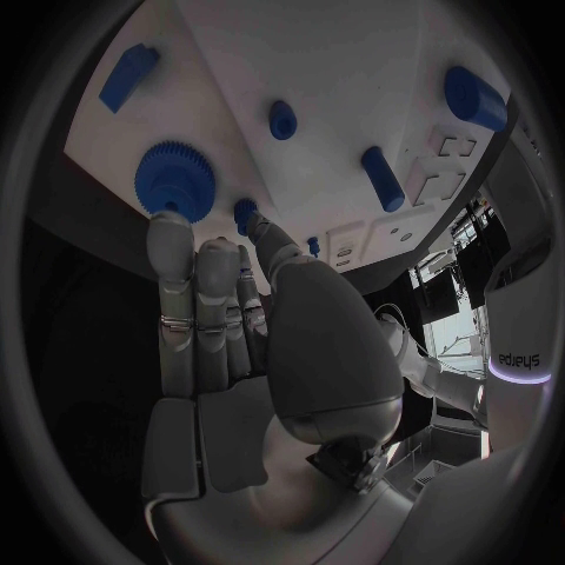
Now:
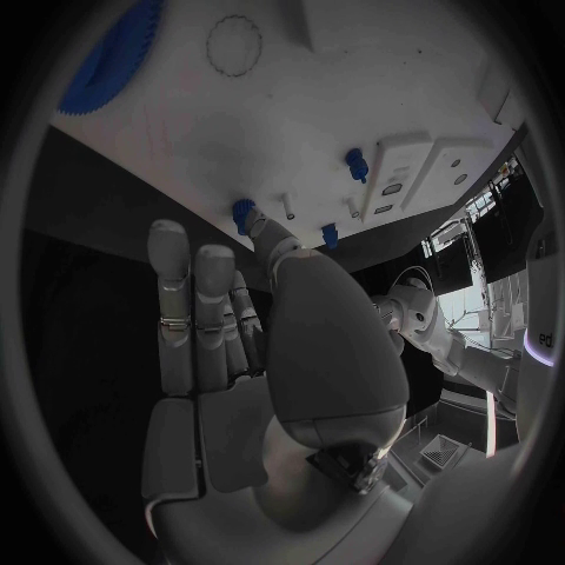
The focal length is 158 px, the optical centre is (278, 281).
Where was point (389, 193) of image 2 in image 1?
[343, 255]
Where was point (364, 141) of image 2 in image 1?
[317, 233]
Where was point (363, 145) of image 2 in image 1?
[317, 234]
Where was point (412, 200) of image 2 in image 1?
[366, 255]
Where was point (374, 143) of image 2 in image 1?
[324, 232]
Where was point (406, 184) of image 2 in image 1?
[355, 248]
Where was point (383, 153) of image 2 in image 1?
[330, 238]
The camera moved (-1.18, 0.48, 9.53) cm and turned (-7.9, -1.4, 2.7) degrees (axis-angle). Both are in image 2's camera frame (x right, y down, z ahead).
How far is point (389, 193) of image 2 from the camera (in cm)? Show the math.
In image 1: (343, 255)
Lens distortion: too large to triangulate
Depth ~ 13.6 cm
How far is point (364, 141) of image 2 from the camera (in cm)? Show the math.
In image 1: (317, 233)
Lens distortion: too large to triangulate
Depth ~ 8.9 cm
